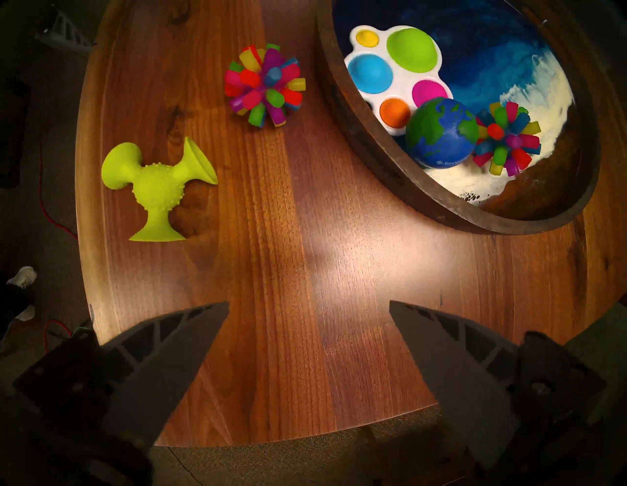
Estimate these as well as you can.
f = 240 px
Q1. Which object, the globe ball at (438, 135) or pixel (507, 242), has more distance to the camera?
A1. pixel (507, 242)

Q2. How far off is the white bubble toy at (391, 67) from whoever took this picture, in m?
A2. 0.229 m

Q3. Need depth of pixel (194, 34) from the camera. Answer in m.
A3. 0.240 m

Q4. How much distance lies between the globe ball at (438, 135) and the white bubble toy at (391, 67), point to point, in m?
A4. 0.109 m

